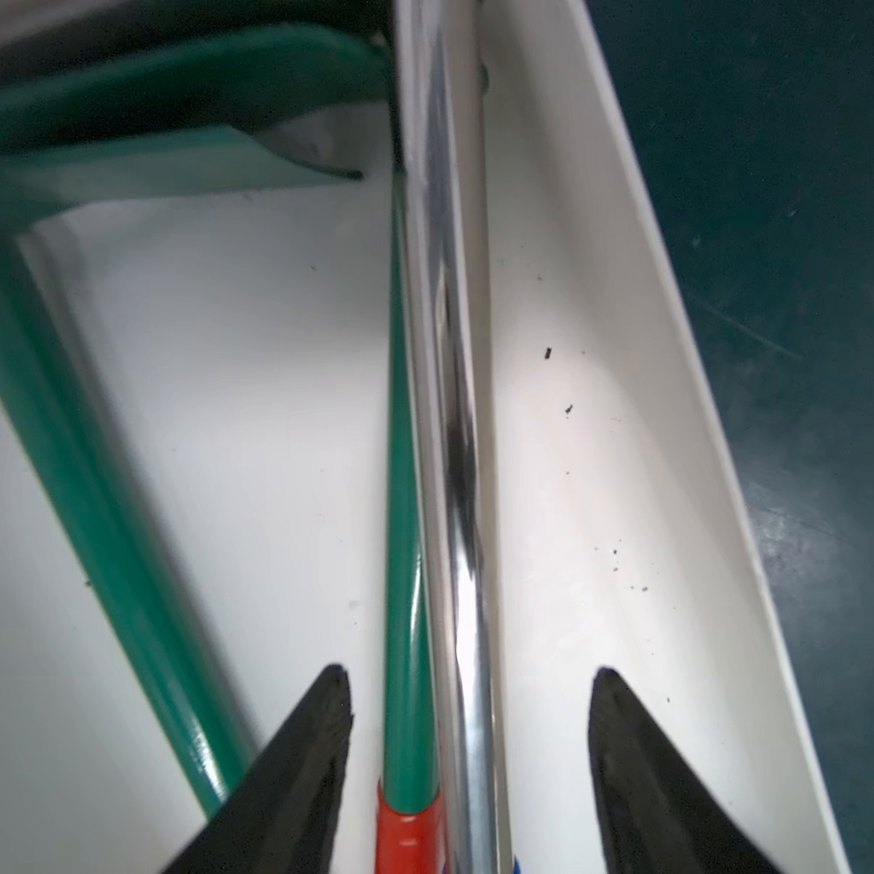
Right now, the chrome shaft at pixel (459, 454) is 4.9 centimetres from the gripper tips.
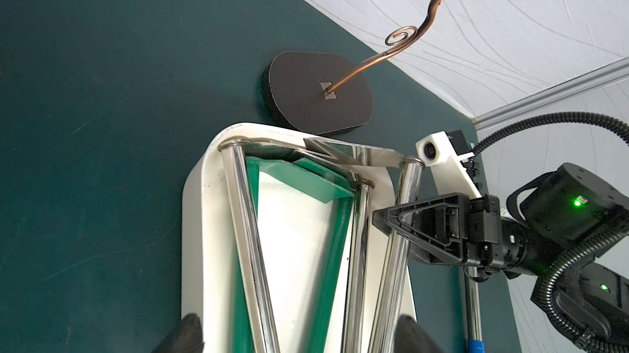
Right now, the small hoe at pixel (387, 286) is 19.0 centimetres from the gripper tips.
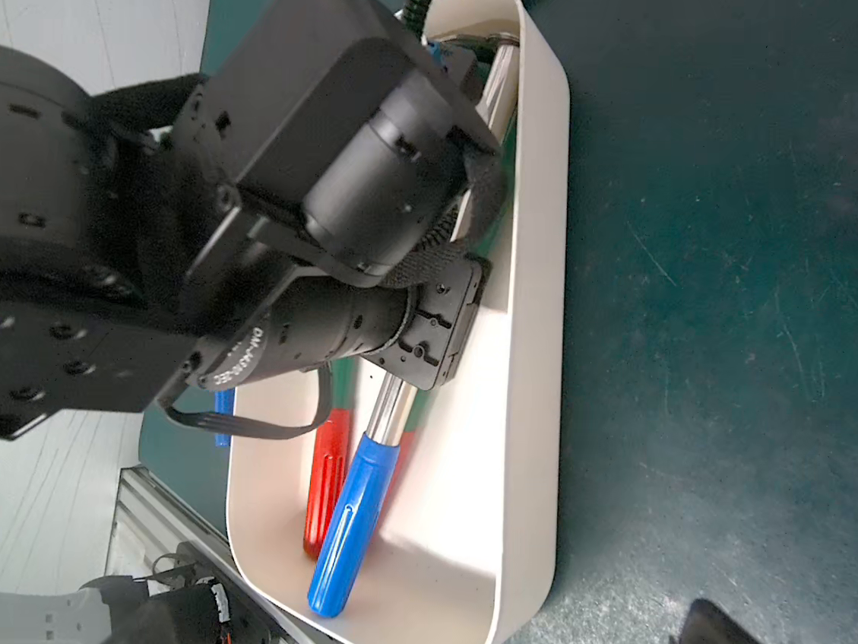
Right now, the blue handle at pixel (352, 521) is 25.5 centimetres from the gripper tips.
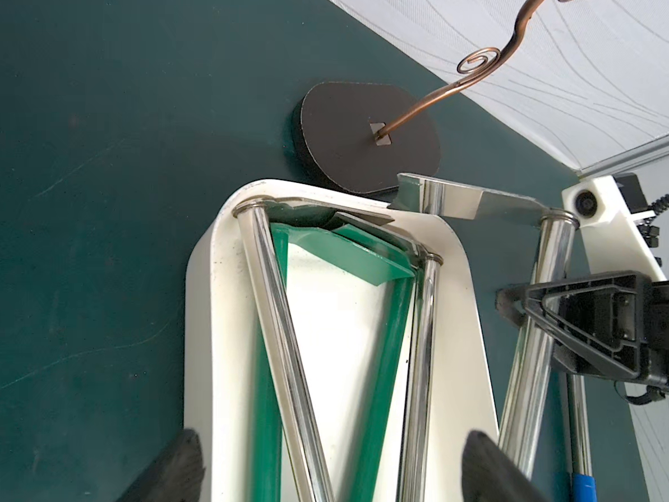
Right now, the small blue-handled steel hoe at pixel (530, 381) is 19.1 centimetres from the gripper tips.
